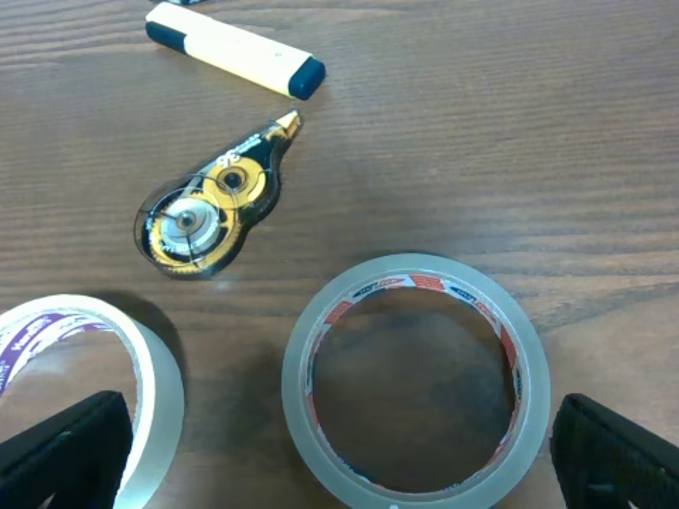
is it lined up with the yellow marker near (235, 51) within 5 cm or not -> no
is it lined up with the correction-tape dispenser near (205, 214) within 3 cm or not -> no
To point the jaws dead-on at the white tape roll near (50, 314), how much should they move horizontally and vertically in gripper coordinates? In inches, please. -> left: 4.4 in; down: 1.1 in
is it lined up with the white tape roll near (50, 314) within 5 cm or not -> no
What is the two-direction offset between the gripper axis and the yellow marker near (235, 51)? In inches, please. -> left: 2.2 in; up: 2.4 in
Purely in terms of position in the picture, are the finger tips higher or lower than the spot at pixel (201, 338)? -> lower
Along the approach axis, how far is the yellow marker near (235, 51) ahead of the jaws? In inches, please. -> 8.0 in
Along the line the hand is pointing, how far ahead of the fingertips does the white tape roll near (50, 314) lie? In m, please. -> 0.081 m
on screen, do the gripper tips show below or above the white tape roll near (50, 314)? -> below
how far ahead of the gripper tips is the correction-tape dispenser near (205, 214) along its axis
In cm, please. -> 12.1 cm
